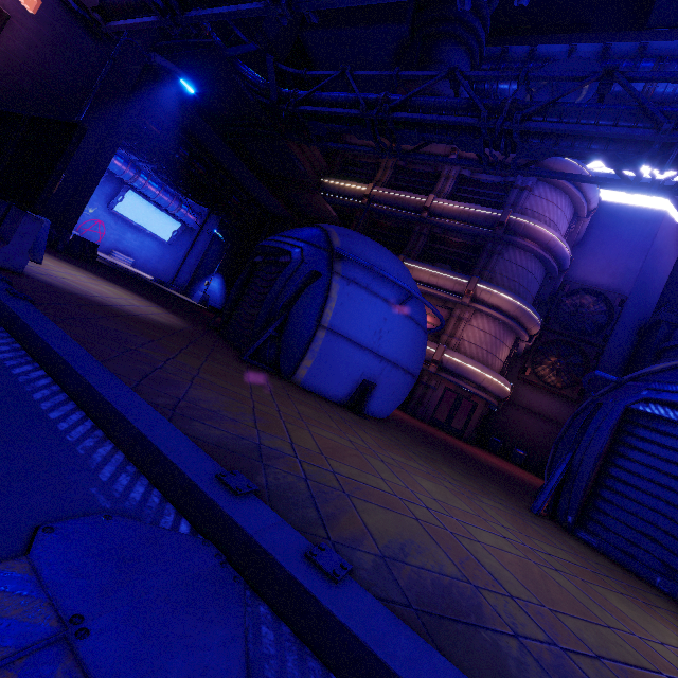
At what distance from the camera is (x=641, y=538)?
651cm

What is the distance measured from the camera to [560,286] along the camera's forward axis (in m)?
26.7

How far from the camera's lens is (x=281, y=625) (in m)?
1.60

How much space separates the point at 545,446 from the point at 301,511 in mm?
27688

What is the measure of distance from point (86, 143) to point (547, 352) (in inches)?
1189

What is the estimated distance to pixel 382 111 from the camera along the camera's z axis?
44.5 feet

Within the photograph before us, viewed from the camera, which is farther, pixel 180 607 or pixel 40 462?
pixel 40 462

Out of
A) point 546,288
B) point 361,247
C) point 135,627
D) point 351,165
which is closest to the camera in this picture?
point 135,627

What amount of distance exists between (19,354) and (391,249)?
2383 cm

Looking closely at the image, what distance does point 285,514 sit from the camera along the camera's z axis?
237 cm

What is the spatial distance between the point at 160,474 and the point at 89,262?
17536 mm

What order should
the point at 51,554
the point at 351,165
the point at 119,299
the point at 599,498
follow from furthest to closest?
the point at 351,165
the point at 119,299
the point at 599,498
the point at 51,554

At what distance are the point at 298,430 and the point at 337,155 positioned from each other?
2931 cm

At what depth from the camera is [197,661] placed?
124cm

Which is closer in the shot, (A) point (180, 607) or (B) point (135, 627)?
(B) point (135, 627)

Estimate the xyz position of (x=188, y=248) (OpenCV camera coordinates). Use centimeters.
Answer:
(-1422, -853, 3194)

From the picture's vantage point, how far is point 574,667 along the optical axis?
7.39 feet

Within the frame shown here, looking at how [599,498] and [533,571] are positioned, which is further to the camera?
[599,498]

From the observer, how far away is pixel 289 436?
421cm

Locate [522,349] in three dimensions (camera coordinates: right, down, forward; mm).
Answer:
(13207, 723, 24359)

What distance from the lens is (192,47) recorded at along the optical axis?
14.2m

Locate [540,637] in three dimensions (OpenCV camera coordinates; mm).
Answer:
(1445, 2136, 2428)

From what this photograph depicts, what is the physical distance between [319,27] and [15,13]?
22564 mm
